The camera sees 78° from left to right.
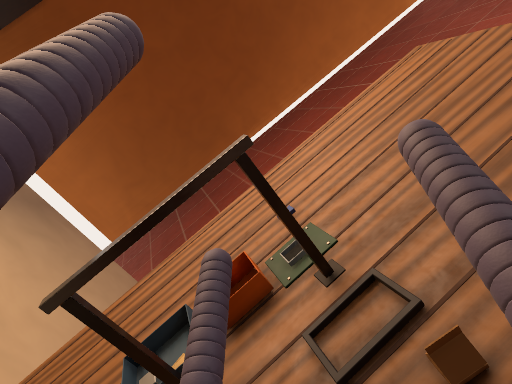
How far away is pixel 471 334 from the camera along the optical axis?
42.4 cm

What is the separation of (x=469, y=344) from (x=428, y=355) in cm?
5.7

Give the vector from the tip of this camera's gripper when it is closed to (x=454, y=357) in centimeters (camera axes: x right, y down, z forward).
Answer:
(24.4, 21.8, 24.9)

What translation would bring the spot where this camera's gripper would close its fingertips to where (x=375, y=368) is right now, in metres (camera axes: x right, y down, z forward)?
(0.174, 0.271, 0.322)

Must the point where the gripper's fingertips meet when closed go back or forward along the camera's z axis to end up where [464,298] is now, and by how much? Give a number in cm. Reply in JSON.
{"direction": "forward", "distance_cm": 32.5}

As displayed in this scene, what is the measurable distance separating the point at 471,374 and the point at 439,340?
0.175 feet

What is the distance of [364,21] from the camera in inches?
214.05

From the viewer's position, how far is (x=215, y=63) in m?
4.81

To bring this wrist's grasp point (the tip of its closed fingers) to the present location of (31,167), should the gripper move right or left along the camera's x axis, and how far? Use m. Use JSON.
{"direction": "left", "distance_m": 0.037}

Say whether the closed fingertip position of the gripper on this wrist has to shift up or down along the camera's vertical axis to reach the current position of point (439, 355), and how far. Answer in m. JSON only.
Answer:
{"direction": "down", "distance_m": 0.217}

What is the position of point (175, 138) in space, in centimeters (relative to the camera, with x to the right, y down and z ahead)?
(-123.1, -81.8, 486.4)

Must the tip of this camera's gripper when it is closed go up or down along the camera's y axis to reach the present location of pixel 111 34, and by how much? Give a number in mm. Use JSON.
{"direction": "up", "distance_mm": 28}

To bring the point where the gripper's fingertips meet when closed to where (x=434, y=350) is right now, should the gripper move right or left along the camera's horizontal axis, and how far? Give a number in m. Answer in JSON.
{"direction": "right", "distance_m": 0.221}

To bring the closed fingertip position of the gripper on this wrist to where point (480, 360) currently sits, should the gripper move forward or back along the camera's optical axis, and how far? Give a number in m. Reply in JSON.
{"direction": "forward", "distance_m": 0.244}

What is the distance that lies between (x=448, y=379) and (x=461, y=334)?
0.06 m

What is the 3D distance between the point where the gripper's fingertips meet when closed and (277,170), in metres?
1.12

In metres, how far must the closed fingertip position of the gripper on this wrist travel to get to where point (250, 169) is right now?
0.41

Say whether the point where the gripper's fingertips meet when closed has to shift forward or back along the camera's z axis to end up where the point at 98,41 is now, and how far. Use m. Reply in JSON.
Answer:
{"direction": "back", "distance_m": 0.061}

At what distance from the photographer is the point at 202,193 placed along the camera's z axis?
451.0cm

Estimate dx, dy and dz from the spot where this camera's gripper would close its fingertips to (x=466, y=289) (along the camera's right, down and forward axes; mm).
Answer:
(313, 160, 333)
